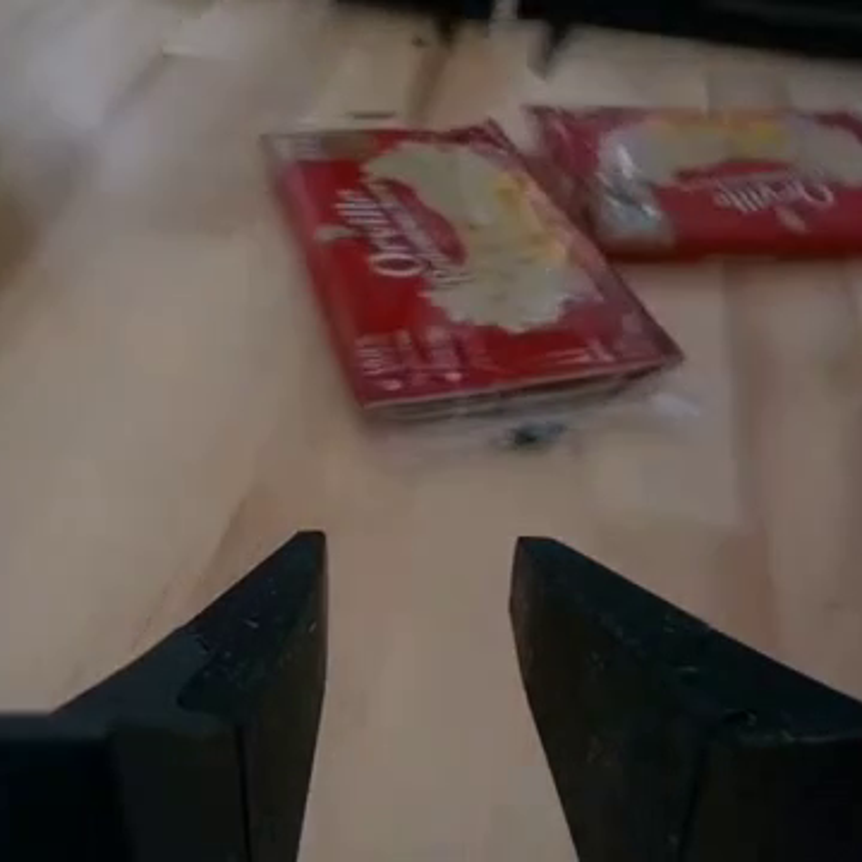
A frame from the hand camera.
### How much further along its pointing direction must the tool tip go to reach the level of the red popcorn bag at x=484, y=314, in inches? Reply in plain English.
Along the gripper's pointing direction, the red popcorn bag at x=484, y=314 lies ahead of the fingertips by 5.8 inches.

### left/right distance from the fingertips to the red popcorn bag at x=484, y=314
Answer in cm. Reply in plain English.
For the fingers to line up with the red popcorn bag at x=484, y=314, the hand should shift 2.9 centimeters to the right.

